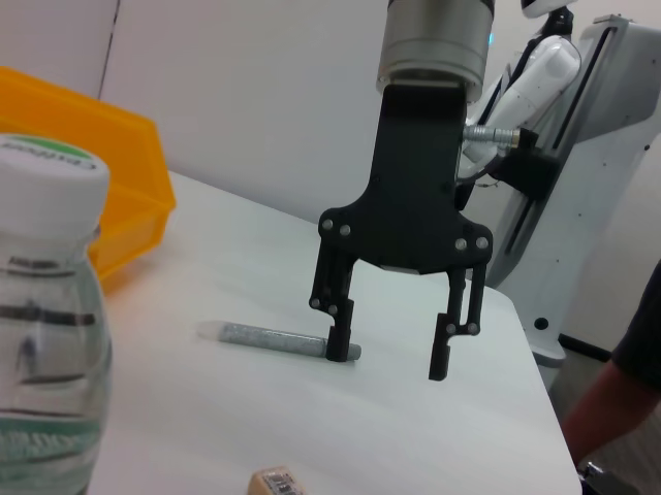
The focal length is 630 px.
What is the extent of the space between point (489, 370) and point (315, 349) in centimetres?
18.3

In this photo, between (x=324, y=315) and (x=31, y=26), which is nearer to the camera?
(x=324, y=315)

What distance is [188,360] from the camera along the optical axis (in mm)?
427

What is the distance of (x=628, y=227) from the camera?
2.783 meters

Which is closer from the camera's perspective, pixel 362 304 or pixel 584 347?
pixel 362 304

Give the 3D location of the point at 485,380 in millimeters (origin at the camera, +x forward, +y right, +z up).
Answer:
(554, 142, -114)

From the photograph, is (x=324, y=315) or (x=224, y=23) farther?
(x=224, y=23)

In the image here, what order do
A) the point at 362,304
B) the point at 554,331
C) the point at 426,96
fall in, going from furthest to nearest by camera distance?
the point at 554,331 > the point at 362,304 > the point at 426,96

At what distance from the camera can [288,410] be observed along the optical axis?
0.411 meters

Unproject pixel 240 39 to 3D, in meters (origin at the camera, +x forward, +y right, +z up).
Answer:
(0.814, -0.107, 0.272)

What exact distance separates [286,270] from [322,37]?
0.336 metres

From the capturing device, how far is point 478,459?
43.3 cm

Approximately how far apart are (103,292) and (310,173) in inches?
17.24

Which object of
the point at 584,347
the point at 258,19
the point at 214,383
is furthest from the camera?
the point at 584,347

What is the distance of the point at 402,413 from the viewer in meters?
0.455

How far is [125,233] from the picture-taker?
1.491ft

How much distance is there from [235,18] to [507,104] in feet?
4.027

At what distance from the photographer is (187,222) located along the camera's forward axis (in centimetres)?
68.0

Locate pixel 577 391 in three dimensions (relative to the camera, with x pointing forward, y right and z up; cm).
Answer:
(258.2, 103.3, -57.5)

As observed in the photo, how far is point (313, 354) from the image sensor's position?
48.6 centimetres

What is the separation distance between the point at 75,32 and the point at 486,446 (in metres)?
0.640

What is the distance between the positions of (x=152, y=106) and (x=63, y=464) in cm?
74.3

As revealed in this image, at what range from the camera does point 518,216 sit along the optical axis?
6.893 ft
